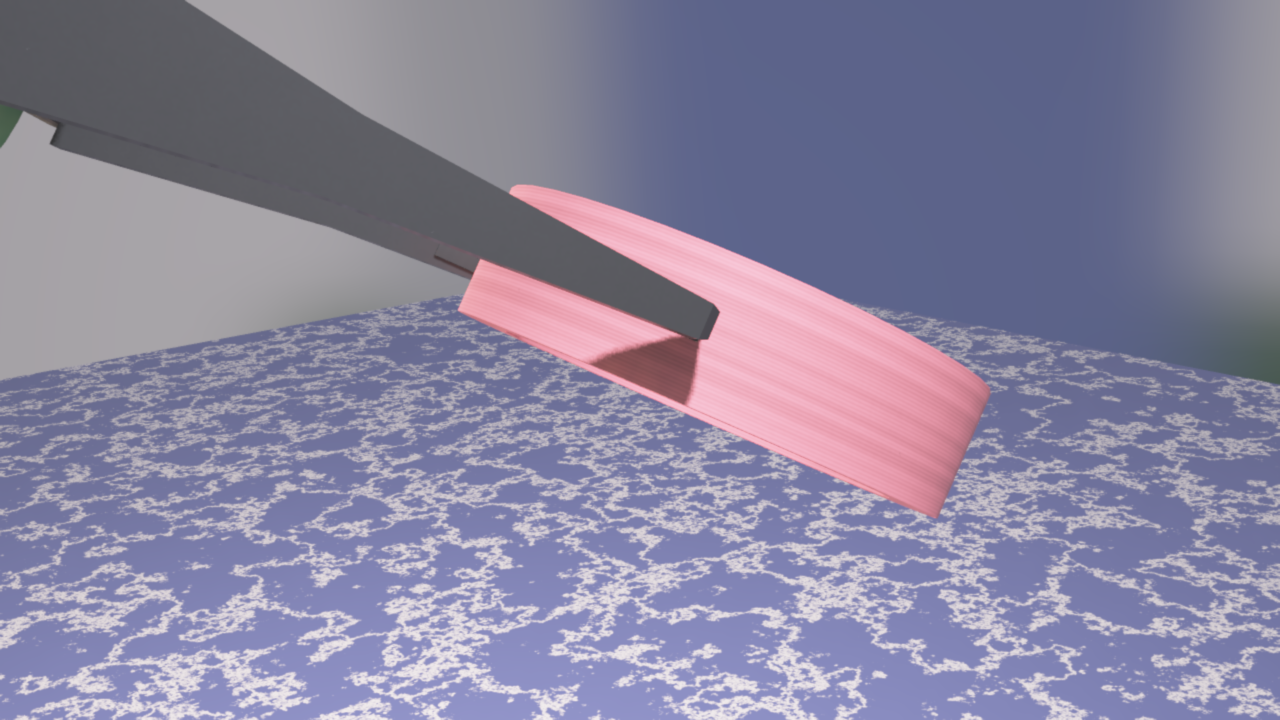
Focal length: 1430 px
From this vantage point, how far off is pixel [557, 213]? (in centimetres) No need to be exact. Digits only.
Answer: 23
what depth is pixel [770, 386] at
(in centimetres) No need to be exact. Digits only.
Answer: 21
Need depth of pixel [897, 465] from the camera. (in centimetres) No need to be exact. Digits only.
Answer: 23
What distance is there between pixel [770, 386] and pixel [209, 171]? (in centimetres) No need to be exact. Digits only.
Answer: 13
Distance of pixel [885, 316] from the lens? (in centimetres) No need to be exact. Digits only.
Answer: 496
